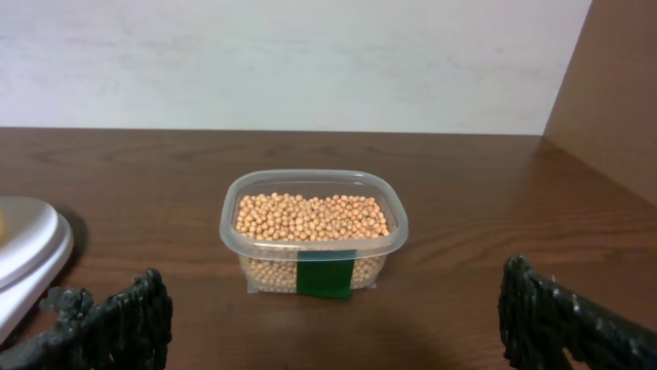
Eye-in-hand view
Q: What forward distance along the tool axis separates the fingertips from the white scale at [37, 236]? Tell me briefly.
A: Something like 16.9 cm.
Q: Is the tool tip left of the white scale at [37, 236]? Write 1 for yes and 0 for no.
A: 0
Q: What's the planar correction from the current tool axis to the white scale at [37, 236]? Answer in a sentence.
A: The gripper should go 25.3 cm left and 9.1 cm down.
